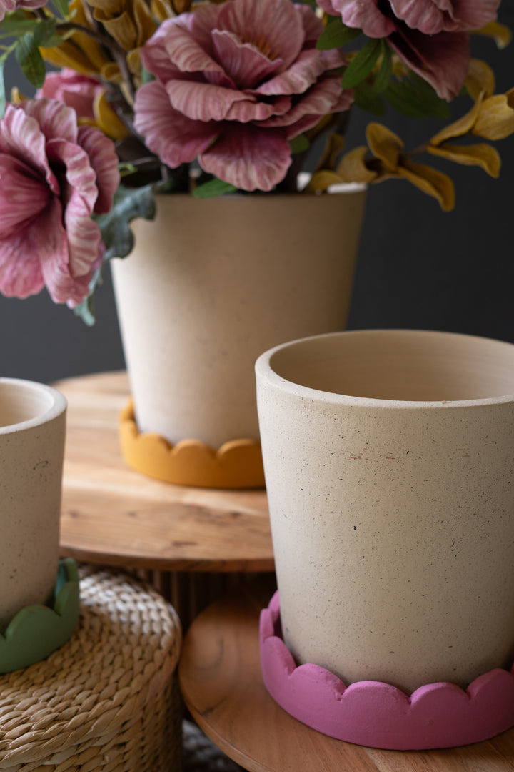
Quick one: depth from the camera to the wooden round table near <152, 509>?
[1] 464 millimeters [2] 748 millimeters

[2]

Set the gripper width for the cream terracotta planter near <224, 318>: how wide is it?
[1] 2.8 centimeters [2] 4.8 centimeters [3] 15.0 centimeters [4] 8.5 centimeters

[3]

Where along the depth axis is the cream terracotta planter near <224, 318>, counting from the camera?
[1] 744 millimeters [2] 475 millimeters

[1]

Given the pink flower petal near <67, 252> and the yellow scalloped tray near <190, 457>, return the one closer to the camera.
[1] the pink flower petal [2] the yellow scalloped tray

[1]

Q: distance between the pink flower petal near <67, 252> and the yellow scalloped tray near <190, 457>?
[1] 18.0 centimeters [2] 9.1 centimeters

[1]

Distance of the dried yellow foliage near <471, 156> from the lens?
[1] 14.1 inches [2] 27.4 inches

[2]

